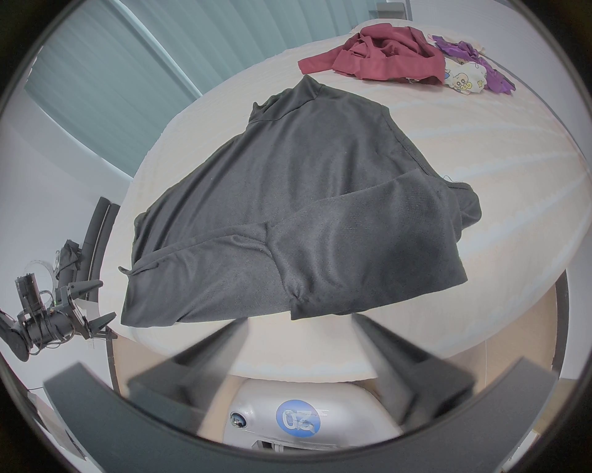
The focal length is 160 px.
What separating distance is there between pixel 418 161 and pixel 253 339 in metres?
0.261

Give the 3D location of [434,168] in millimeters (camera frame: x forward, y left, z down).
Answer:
(139, -160, -78)

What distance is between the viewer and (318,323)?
128mm

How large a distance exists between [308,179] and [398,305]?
0.522 ft

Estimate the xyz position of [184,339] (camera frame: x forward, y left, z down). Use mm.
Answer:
(164, 150, 138)

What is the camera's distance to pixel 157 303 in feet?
0.640

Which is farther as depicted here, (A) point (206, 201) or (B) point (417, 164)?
(A) point (206, 201)

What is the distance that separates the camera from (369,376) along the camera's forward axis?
10.0 centimetres

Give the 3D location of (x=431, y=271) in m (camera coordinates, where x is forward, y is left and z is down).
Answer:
(0.107, -0.114, 0.029)

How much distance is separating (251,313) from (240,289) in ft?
0.091

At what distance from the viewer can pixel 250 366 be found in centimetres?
13.3

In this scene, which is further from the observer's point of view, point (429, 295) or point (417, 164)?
point (417, 164)

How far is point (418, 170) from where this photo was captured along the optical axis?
0.132m

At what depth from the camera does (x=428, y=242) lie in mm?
111

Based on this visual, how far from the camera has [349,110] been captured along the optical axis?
20.5 cm

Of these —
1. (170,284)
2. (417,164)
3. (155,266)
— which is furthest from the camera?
(155,266)

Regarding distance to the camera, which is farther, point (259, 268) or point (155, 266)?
point (155, 266)

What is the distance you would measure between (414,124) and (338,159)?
0.137 metres

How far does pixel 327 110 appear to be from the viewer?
22.2 cm

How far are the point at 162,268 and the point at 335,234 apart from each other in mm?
278

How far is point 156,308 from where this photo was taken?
19.2cm

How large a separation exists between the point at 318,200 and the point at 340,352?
144 millimetres

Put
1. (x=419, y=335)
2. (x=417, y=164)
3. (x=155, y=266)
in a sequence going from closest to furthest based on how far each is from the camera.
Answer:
1. (x=419, y=335)
2. (x=417, y=164)
3. (x=155, y=266)
